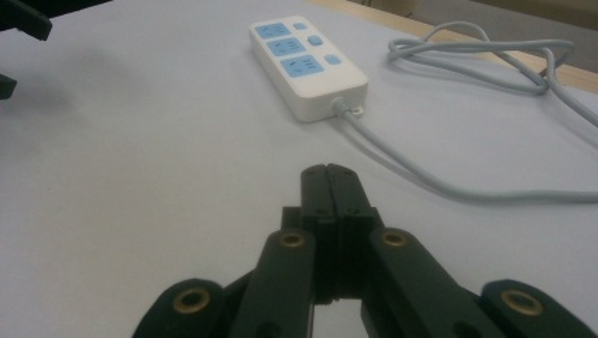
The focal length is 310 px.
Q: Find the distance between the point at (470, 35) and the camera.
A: approximately 437 mm
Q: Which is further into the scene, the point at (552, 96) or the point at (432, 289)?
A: the point at (552, 96)
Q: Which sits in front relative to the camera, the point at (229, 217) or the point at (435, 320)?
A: the point at (435, 320)
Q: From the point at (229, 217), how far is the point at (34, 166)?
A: approximately 174 mm
